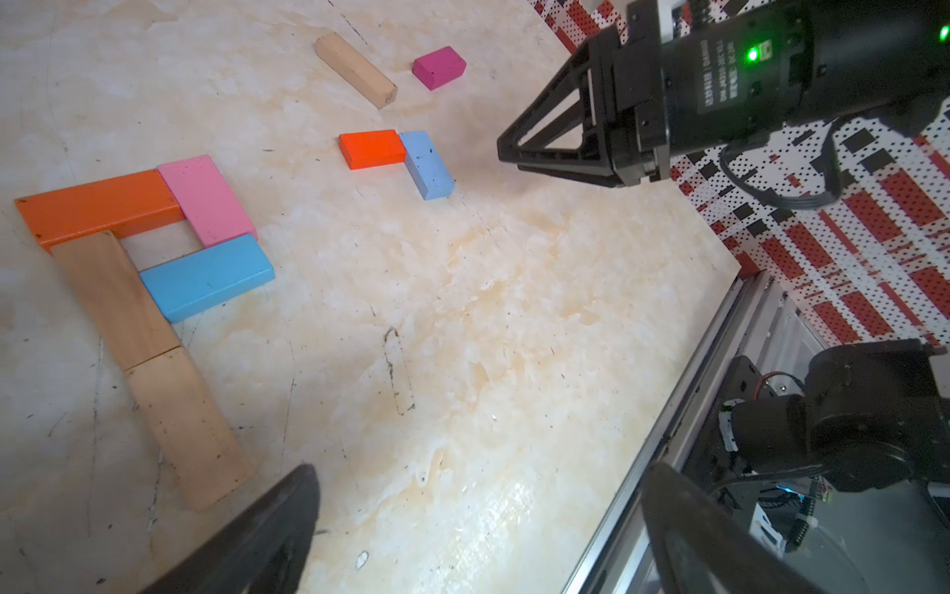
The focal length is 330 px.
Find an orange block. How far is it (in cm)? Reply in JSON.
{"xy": [98, 206], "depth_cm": 18.6}
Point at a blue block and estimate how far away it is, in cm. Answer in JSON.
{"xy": [206, 280], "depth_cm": 19.3}
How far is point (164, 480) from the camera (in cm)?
16.5
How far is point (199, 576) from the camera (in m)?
0.060
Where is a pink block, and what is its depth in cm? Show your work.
Location: (206, 201)
Edges: (181, 160), (231, 239)
Apparent size = √((231 − 181)² + (239 − 160)²) = 93 px
Real size ≈ 6.0 cm
Depth = focal length × real size ÷ apparent size = 330 × 6.0 ÷ 93 = 21.3 cm
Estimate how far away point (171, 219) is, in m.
0.207
